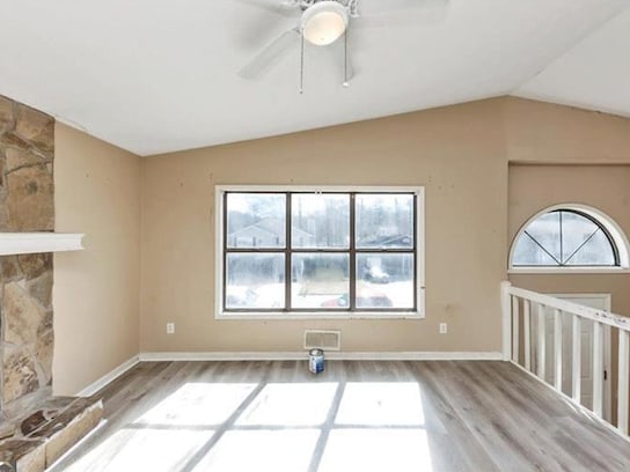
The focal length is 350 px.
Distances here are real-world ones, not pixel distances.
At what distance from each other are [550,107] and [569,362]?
3050mm

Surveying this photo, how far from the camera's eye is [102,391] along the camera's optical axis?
318 cm

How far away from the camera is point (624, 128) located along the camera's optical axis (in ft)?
13.6

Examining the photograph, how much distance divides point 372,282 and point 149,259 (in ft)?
8.57

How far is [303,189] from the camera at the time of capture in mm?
4105

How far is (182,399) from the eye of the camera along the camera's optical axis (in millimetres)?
3034

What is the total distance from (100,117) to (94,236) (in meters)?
1.08

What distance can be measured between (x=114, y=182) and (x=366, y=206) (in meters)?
2.73

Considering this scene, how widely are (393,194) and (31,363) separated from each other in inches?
147

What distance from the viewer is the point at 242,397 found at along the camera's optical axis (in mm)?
3080

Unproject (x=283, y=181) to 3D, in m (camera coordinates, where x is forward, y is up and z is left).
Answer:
(4.06, 0.64, 0.37)

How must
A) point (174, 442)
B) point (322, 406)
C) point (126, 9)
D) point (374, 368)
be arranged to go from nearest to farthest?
1. point (126, 9)
2. point (174, 442)
3. point (322, 406)
4. point (374, 368)

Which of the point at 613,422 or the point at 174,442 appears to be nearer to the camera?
the point at 174,442

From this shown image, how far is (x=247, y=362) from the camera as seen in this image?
3.91 metres

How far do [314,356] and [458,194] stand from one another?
8.06 ft

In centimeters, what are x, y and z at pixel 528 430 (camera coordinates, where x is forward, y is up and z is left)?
(255, -142, -156)

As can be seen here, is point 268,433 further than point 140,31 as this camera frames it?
Yes

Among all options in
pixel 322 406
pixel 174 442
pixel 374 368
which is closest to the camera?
pixel 174 442

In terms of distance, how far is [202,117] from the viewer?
10.4 feet

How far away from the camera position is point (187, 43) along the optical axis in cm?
204

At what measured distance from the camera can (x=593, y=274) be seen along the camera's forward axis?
4.34m

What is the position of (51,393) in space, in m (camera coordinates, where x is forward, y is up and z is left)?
(2.72, -1.23, 2.05)
